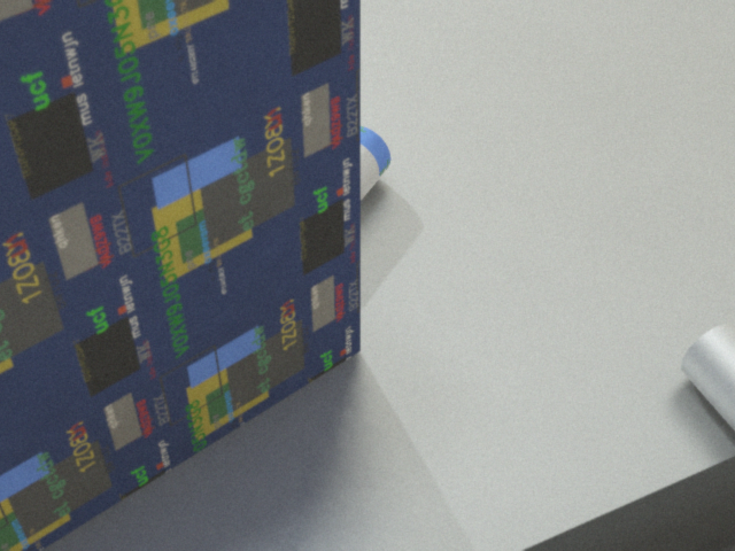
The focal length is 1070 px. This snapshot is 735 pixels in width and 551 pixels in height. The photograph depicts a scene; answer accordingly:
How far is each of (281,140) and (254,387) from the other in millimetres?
105

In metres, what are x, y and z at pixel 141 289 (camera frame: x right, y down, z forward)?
(-0.066, 0.004, 0.312)

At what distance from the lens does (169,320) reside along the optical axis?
1.078 feet

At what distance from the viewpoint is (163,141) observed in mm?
284

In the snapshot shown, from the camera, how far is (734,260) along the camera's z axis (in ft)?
1.479

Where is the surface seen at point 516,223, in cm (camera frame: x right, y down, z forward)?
(6.4, -2.3, 46.6)

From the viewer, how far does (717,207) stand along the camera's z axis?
1.552 ft

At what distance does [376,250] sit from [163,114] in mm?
187

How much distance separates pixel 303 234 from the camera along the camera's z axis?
1.141 ft

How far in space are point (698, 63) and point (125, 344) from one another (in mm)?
353

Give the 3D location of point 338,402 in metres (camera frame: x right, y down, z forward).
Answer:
(-0.011, 0.047, 0.398)

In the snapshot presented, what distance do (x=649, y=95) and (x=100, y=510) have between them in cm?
32.9

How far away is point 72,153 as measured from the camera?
10.47 inches

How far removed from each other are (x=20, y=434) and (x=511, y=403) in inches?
7.01

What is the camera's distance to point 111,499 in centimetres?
36.4

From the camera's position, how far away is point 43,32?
240 millimetres

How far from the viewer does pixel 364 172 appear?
1.504ft
